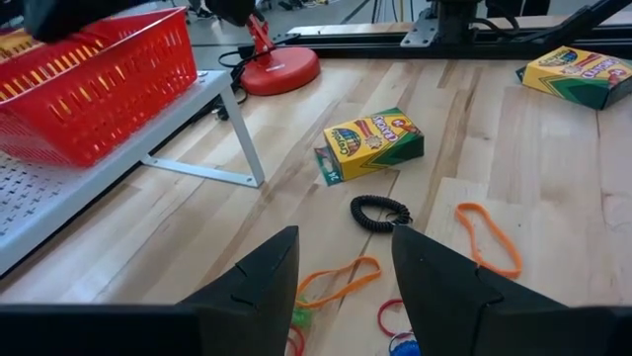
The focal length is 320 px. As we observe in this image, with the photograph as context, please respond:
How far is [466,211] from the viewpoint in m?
0.292

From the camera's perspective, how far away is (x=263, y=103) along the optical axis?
1.751ft

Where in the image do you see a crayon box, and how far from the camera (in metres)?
(374, 143), 0.350 metres

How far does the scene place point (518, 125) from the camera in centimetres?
36.6

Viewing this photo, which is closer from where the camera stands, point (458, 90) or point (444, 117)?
point (444, 117)

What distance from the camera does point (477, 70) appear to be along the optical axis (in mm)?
474

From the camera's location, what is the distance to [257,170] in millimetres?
364

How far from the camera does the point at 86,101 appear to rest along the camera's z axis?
0.201 metres

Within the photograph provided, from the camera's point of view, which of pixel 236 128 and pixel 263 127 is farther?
pixel 263 127

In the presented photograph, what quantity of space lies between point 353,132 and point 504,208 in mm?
175

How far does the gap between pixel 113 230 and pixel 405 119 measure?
0.365 m

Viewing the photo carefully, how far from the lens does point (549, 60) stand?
1.320 ft

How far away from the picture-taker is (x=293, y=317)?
248 mm

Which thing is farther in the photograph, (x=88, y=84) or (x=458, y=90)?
(x=458, y=90)

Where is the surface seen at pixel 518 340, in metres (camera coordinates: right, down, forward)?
(0.032, 0.025, 0.050)

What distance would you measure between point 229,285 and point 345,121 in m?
0.399

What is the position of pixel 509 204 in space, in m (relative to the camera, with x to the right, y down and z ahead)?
(0.173, 0.021, 0.288)

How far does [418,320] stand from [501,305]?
0.032 metres

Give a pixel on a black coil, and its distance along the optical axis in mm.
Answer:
[380, 212], 312 mm
